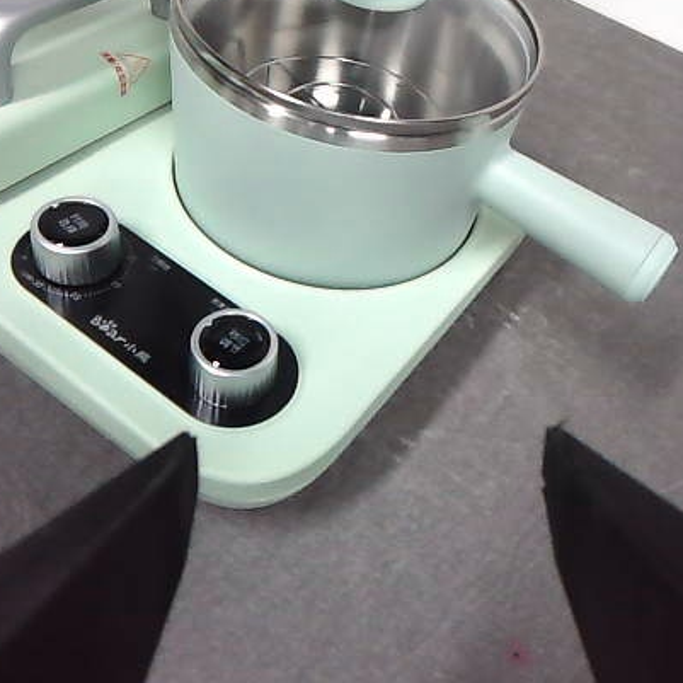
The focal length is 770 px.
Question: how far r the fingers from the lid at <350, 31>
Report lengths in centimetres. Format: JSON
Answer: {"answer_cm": 23.4}

